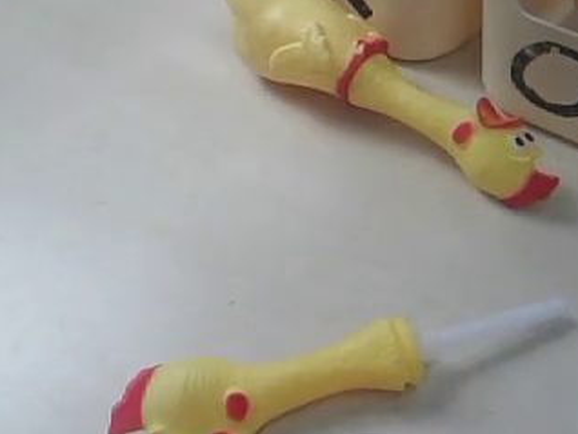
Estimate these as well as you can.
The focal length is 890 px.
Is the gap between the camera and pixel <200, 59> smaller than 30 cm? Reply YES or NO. NO
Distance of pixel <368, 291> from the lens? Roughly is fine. 54 cm or so.
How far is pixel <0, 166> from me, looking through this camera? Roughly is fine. Roughly 65 cm.
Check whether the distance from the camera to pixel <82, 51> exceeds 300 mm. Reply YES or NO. YES
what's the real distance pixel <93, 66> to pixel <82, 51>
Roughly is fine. roughly 2 cm
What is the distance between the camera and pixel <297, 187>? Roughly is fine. The depth is 61 cm.
